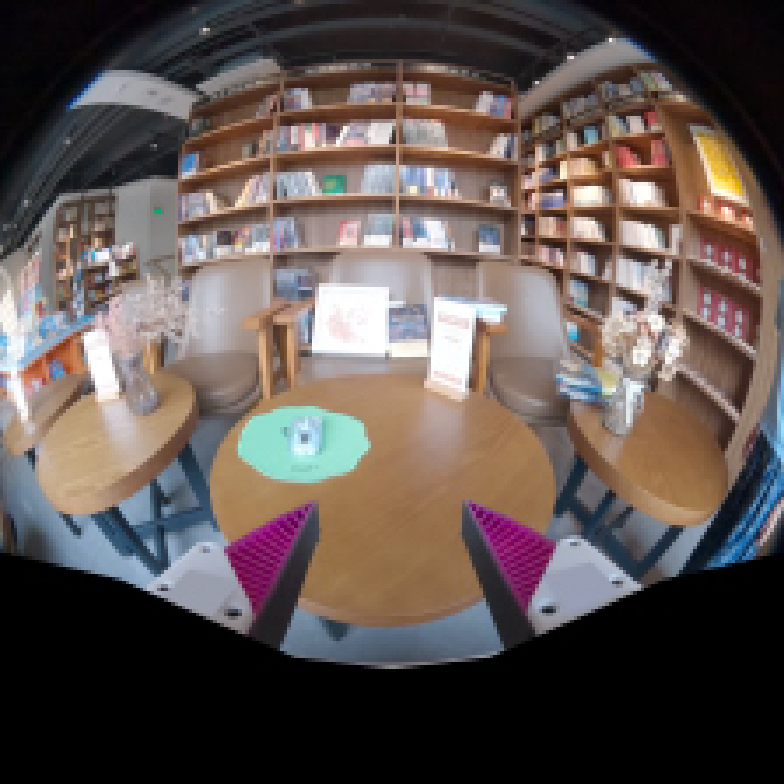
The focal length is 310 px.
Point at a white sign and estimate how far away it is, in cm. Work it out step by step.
Pixel: (348, 320)
Endpoints: (316, 320), (386, 320)
Size in the image = 386 - 316 = 70 px
Actual size ~ 28.2 cm
Depth = focal length * actual size / size in the image = 310 * 28.2 / 70 = 124.9 cm
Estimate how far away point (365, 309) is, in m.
1.200
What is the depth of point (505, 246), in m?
2.107
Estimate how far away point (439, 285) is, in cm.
235.1
